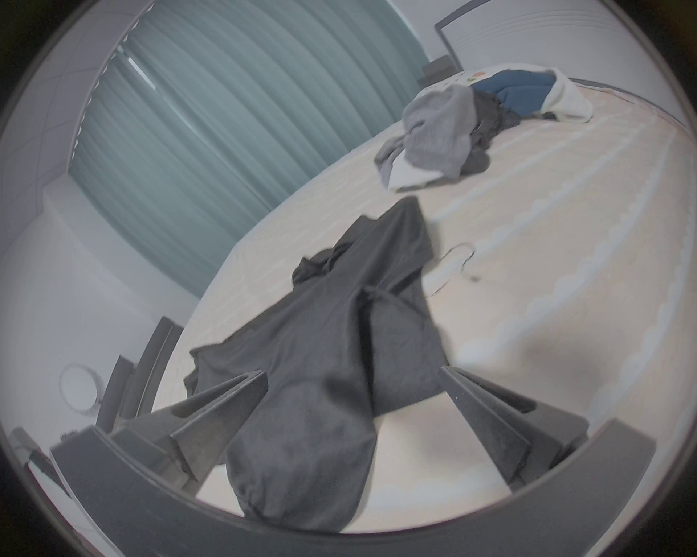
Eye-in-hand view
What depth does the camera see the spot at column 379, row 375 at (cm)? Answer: approximately 12.4 centimetres
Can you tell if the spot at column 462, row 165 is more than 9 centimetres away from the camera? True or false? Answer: true
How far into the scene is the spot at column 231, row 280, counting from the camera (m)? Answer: approximately 0.620 metres
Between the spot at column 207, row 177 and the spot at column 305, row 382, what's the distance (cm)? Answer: approximately 178.0 centimetres
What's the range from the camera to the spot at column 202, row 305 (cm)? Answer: approximately 75.1 centimetres
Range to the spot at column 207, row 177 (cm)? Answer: approximately 120.1 centimetres
